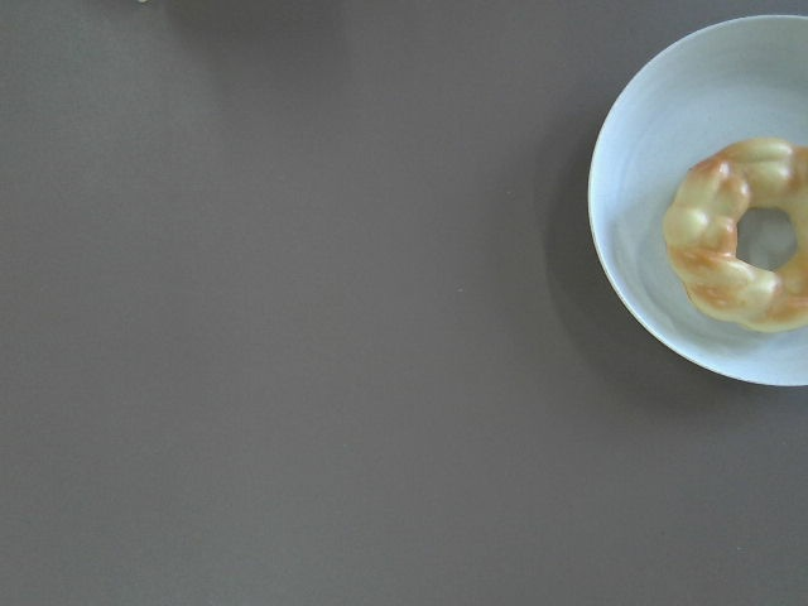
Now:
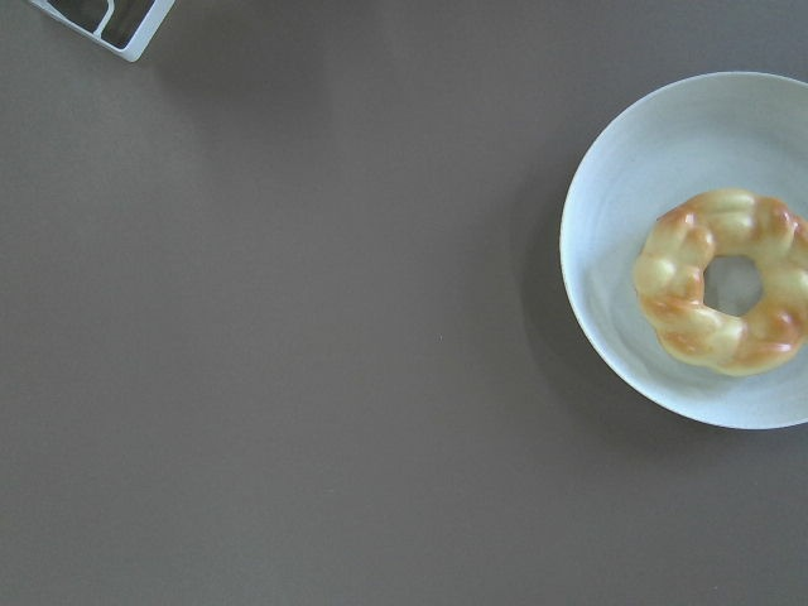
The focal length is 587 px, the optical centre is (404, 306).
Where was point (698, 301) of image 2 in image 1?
[731, 253]
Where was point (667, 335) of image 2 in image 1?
[697, 288]
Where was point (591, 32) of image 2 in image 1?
out of view
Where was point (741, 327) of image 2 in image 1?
[775, 281]
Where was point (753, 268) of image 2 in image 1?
[787, 221]
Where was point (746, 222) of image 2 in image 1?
[784, 172]
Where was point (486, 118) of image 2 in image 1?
[512, 64]
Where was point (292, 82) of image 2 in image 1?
[309, 25]
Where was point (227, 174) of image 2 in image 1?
[241, 120]
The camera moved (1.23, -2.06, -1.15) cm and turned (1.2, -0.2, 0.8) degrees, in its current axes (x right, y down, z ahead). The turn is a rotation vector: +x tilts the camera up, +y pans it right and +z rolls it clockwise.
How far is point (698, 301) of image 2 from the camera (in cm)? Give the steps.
Match in image 1: (731, 253)
Lens distortion: small
With the camera's turn undone = (731, 253) rotated by (-1.2, 0.2, -0.8) degrees = (732, 261)
Disparity in y = 261 - 301 = -40 px
Pixels from centre = 261 - 306 = -45 px
Depth = (focal length × move down - pixels from centre × move ahead) / disparity = (587 × (-2.06) - (-45) × (-1.15)) / (-40) = (-1209.22 - 51.75) / (-40) = -1260.97 / (-40) = 31.5 cm
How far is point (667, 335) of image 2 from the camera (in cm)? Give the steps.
Match in image 1: (697, 288)
Lens distortion: small
With the camera's turn undone = (697, 288) rotated by (-1.2, 0.2, -0.8) degrees = (699, 296)
Disparity in y = 296 - 335 = -39 px
Pixels from centre = 296 - 306 = -10 px
Depth = (focal length × move down - pixels from centre × move ahead) / disparity = (587 × (-2.06) - (-10) × (-1.15)) / (-39) = (-1209.22 - 11.5) / (-39) = -1220.72 / (-39) = 31.3 cm
